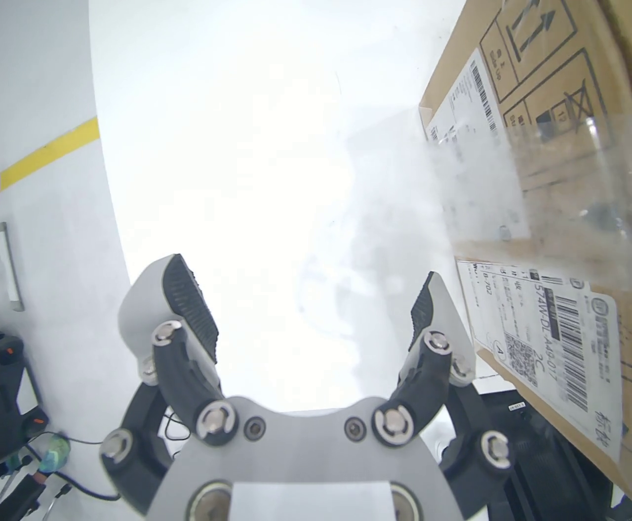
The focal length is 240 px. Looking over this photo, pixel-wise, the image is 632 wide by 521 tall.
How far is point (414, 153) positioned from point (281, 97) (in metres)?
0.140

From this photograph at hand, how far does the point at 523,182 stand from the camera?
10.8 cm

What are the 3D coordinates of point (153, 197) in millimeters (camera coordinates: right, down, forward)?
(-175, -75, 262)

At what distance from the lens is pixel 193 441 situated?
5.5 centimetres

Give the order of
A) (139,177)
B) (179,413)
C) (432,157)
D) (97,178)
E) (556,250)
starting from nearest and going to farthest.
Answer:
(179,413) < (556,250) < (432,157) < (139,177) < (97,178)

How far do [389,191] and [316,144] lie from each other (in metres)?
0.084

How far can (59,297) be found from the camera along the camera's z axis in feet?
3.595

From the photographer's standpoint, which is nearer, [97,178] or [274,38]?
[274,38]

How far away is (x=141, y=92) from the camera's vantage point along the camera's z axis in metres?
0.252

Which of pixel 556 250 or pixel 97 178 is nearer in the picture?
pixel 556 250

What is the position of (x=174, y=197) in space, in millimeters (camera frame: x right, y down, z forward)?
(-147, -74, 258)

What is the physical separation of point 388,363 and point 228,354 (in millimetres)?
175

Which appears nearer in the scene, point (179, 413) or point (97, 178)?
point (179, 413)

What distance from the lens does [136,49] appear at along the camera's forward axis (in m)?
0.248

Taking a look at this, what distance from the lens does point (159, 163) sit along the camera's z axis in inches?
10.10

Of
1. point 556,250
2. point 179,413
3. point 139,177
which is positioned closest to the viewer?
point 179,413

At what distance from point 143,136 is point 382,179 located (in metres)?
0.267

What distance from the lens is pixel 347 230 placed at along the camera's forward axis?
23.0 cm

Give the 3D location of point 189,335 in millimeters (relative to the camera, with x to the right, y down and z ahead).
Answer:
(-40, 25, 80)

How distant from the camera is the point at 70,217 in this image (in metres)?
1.042

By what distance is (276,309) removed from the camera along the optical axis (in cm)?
25.1

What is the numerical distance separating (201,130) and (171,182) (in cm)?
6.5

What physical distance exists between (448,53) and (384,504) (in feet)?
0.706
